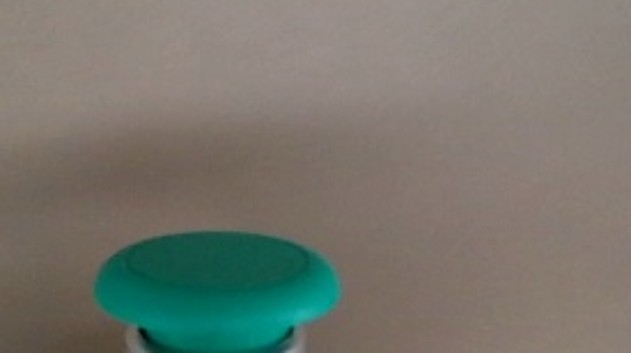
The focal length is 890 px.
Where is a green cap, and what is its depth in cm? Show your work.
Pixel: (216, 296)
Edge pixels: (97, 297), (338, 297)
Apparent span = 338 - 97 = 241 px
Actual span ≈ 3.9 cm
Depth = focal length · actual span / apparent span = 890 · 3.9 / 241 = 14.4 cm
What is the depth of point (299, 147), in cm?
34.7
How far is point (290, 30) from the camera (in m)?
0.337
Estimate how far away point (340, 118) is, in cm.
34.5
